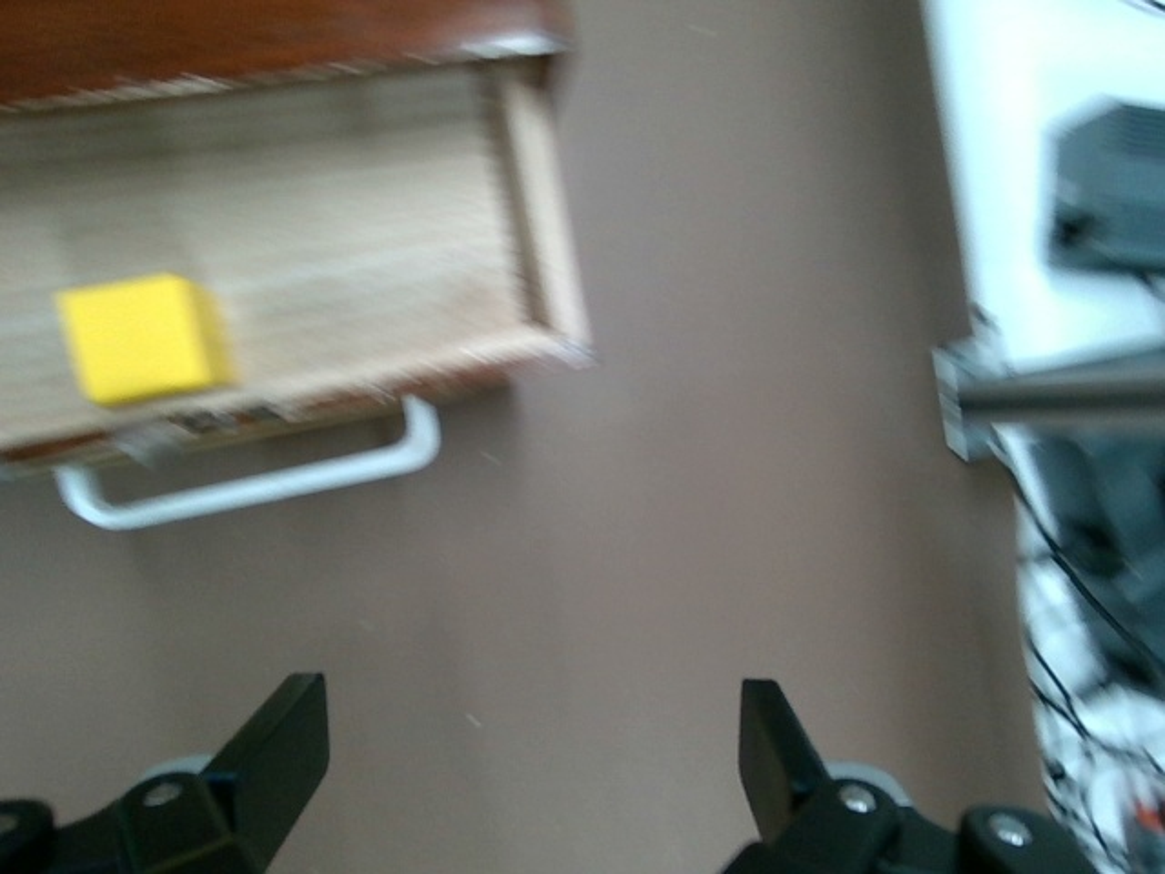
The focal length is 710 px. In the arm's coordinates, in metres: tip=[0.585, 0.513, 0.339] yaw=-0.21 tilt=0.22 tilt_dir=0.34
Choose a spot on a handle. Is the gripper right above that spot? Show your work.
Handle: pixel (414, 450)
Where the gripper would land: (476, 525)
Offset right in the image ≈ -0.036 m
Offset up in the image ≈ 0.056 m
Image right, in the arm's axes = (cos(yaw), sin(yaw)) = (cos(-0.21), sin(-0.21)) = (0.978, -0.208)
Image up, in the arm's axes = (-sin(yaw), cos(yaw)) = (0.208, 0.978)
Move = offset right * image right + offset up * image up = -0.036 * (0.978, -0.208) + 0.056 * (0.208, 0.978) = (-0.024, 0.062) m
New position = tip + move = (0.585, 0.513) + (-0.024, 0.062) = (0.561, 0.575) m
Distance to move = sqrt((-0.024)^2 + 0.062^2) = 0.066 m
Lined up (within 0.02 m)? 0.066 >= 0.02, so no
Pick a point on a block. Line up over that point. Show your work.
Block: pixel (142, 337)
Where the gripper would land: (476, 525)
Offset right in the image ≈ -0.151 m
Offset up in the image ≈ 0.107 m
Image right, in the arm's axes = (cos(yaw), sin(yaw)) = (cos(-0.21), sin(-0.21)) = (0.978, -0.208)
Image up, in the arm's axes = (-sin(yaw), cos(yaw)) = (0.208, 0.978)
Move = offset right * image right + offset up * image up = -0.151 * (0.978, -0.208) + 0.107 * (0.208, 0.978) = (-0.125, 0.136) m
New position = tip + move = (0.585, 0.513) + (-0.125, 0.136) = (0.460, 0.649) m
Distance to move = sqrt((-0.125)^2 + 0.136^2) = 0.185 m
Lined up before moving (within 0.02 m)? 0.185 >= 0.02, so no
